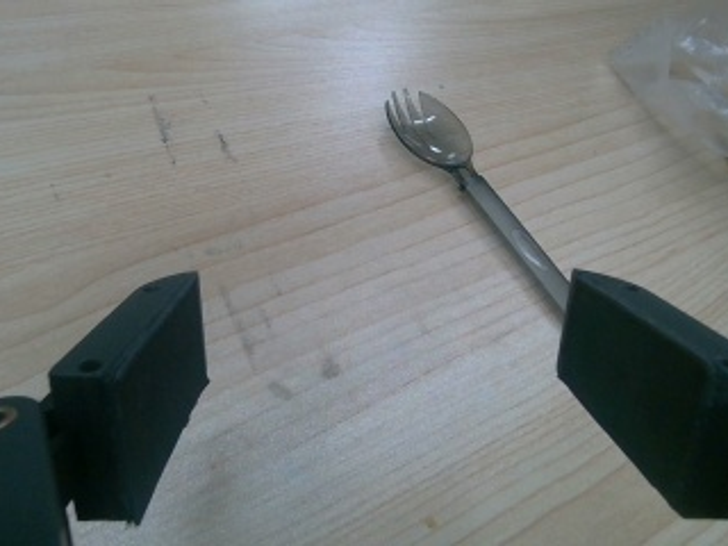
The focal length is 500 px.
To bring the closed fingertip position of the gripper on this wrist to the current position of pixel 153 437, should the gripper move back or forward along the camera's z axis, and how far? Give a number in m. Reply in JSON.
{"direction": "back", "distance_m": 0.040}

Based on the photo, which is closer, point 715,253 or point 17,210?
point 17,210

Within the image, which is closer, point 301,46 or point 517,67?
point 301,46

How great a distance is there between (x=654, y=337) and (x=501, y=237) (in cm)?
11.5

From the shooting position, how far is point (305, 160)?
199mm

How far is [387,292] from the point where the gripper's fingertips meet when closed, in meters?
0.06

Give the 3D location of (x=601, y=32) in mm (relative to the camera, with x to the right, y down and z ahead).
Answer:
(138, -140, 295)

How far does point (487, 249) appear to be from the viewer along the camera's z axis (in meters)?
0.19

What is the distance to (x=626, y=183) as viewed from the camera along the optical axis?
0.736 ft

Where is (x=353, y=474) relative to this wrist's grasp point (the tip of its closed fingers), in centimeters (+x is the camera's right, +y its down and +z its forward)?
(-0.5, 4.8, 2.2)

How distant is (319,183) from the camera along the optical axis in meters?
0.19

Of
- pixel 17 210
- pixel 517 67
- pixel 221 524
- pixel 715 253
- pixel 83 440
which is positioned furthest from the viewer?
pixel 517 67

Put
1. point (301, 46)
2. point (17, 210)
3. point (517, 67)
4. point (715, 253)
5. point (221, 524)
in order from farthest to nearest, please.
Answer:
point (517, 67) > point (301, 46) > point (715, 253) > point (17, 210) > point (221, 524)

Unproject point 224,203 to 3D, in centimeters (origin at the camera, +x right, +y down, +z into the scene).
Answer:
(-5.2, -2.6, 17.9)

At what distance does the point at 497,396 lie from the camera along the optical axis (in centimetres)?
15.6

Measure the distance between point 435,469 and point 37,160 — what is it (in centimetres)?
17.5

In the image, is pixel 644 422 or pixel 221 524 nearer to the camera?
pixel 644 422

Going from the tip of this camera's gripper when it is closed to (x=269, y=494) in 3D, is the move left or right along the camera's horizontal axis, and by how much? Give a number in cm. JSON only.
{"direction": "left", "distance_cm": 2.7}

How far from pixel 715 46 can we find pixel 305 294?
24.8 centimetres

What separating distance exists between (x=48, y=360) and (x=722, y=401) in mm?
156

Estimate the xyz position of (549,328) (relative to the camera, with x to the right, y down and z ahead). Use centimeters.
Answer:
(6.3, 1.9, 17.4)

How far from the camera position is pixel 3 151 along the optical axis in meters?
0.17

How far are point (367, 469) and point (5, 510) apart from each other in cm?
10.3

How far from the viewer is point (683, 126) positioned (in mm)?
246

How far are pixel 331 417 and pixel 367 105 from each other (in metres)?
0.14

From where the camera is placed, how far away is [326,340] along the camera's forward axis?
0.16 metres

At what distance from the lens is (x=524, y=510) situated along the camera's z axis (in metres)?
0.14
